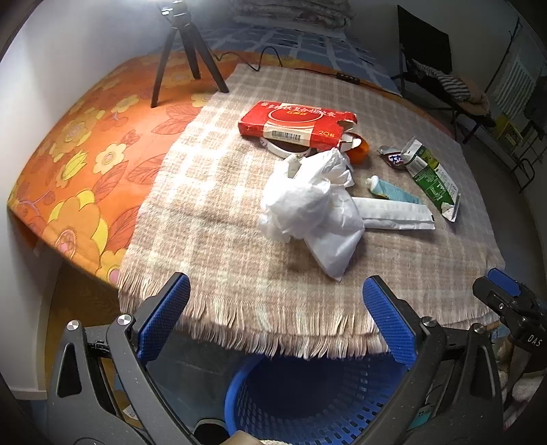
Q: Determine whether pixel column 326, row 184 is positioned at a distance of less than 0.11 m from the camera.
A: no
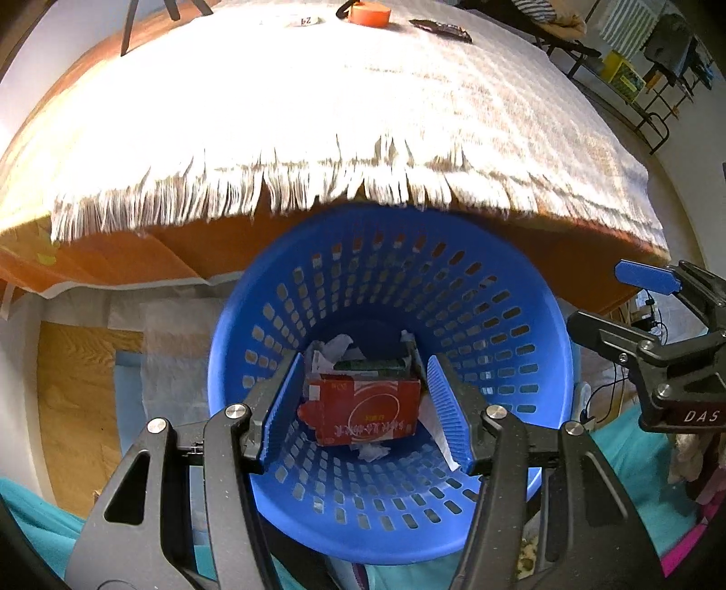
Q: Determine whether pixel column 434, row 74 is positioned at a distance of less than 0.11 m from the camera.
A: no
